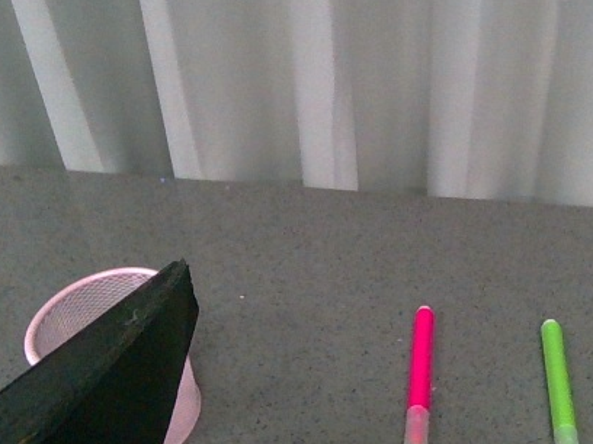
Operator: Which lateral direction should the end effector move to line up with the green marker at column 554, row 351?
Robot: Right
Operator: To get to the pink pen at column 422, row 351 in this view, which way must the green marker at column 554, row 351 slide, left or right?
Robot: Left
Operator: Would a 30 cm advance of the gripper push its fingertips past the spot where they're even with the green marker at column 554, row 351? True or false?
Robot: True
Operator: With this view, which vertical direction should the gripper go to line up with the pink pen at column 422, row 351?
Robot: Down
